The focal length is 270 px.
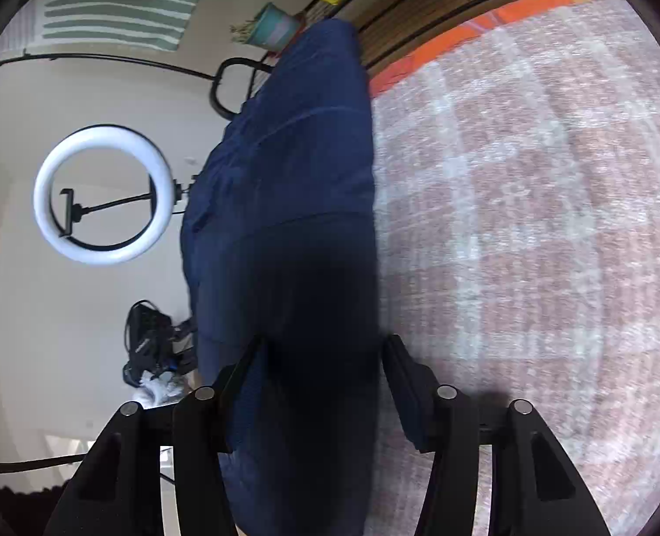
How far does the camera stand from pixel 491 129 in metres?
0.078

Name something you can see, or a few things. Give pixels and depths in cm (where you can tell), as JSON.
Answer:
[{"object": "plant pot", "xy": [274, 25]}, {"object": "ring light", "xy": [103, 195]}, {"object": "rug", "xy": [527, 243], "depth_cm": 6.8}]

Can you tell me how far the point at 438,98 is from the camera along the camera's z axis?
98 millimetres

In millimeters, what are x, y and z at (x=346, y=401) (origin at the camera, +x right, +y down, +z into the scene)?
(8, 60, 108)

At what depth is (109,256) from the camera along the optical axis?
377mm

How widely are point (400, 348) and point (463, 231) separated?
0.051 meters

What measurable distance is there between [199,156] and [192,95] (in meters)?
0.619

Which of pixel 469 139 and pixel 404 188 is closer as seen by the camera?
pixel 469 139

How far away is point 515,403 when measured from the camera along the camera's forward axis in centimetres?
5.9

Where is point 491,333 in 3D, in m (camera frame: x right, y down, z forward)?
(0.054, 0.022, 0.075)

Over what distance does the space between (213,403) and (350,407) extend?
63mm

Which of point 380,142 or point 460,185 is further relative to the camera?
point 380,142

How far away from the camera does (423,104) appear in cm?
10.5

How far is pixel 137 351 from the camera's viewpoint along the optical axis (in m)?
0.304

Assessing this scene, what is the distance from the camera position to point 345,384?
0.109 metres

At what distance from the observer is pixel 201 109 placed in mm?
1169

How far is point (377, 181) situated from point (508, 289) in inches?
3.30

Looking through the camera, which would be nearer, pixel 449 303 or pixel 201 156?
pixel 449 303
